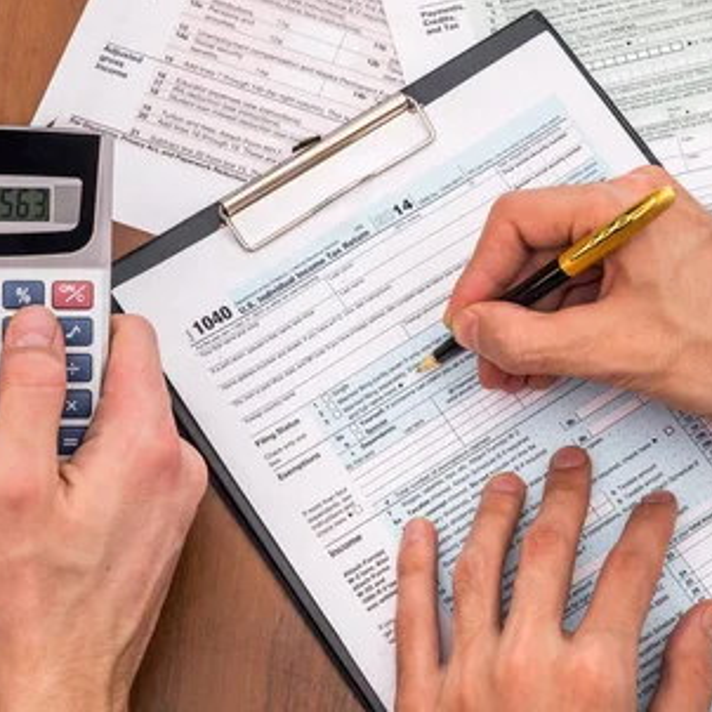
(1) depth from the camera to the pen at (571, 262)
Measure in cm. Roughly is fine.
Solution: 82 centimetres
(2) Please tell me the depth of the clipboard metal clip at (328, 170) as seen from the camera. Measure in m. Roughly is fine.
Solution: 0.88 metres
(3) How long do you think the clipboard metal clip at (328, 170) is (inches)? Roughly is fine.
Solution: 4 inches
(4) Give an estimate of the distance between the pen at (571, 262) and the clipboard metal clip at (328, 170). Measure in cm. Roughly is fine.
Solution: 12 centimetres
